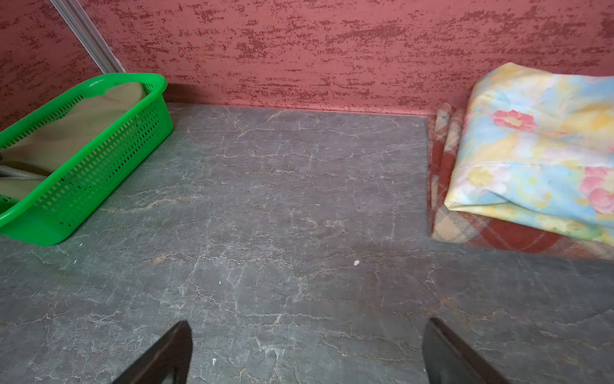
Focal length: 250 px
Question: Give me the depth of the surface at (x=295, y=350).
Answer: Roughly 256 millimetres from the viewpoint.

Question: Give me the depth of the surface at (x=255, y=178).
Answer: Roughly 420 millimetres from the viewpoint.

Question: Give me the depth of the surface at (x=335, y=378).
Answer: Roughly 236 millimetres from the viewpoint.

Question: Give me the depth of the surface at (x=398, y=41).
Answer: Roughly 395 millimetres from the viewpoint.

